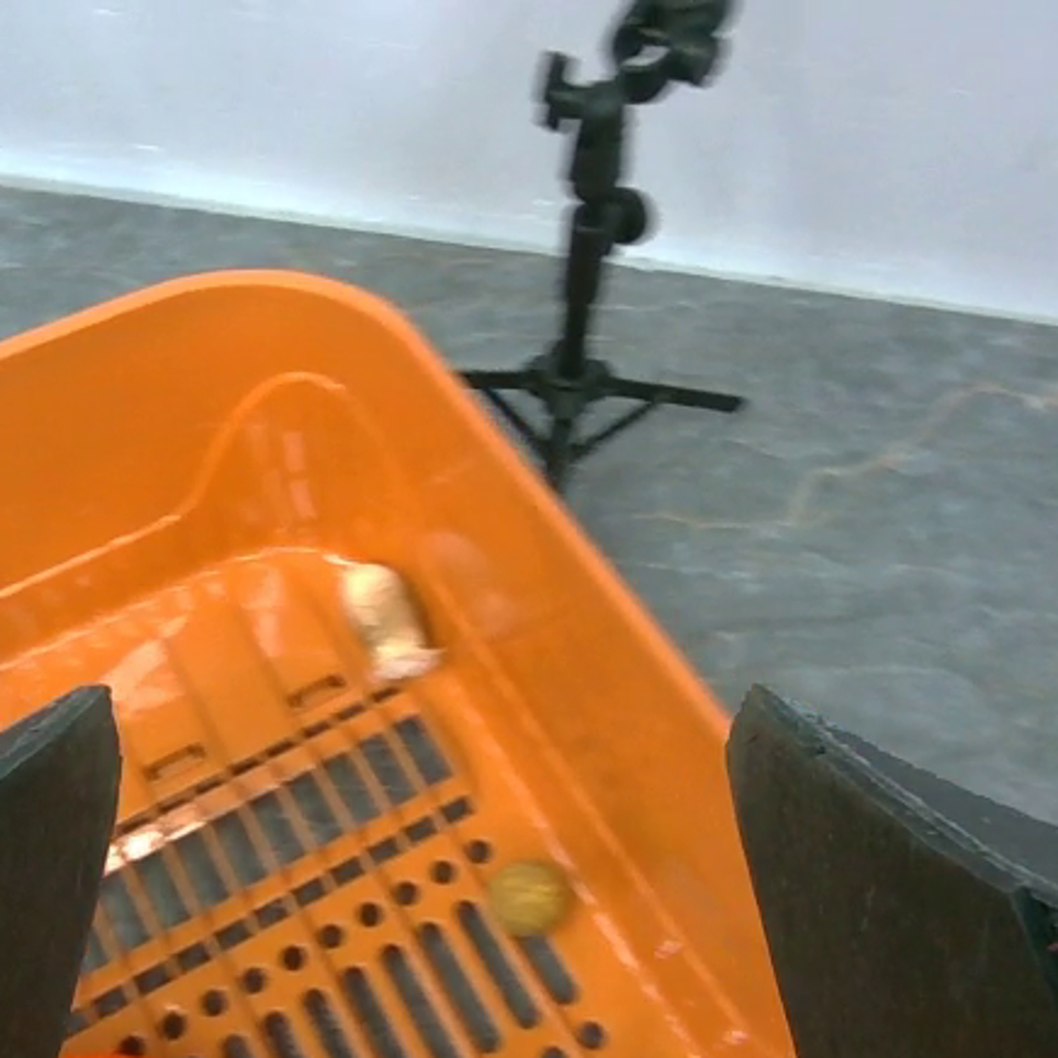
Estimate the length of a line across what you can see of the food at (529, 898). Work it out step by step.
Physical size ≈ 3.0 cm
Edges: (490, 898), (572, 898)
Size in pixels = 572 − 490 = 82 px
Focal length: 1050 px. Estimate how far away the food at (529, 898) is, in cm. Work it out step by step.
Depth = focal length × physical size ÷ size in pixels = 1050 × 3.0 ÷ 82 = 38.4 cm
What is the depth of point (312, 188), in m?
0.65
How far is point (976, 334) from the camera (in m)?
0.59
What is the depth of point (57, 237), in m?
0.64
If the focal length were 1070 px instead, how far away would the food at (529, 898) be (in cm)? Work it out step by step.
Depth = focal length × physical size ÷ size in pixels = 1070 × 3.0 ÷ 82 = 39.1 cm
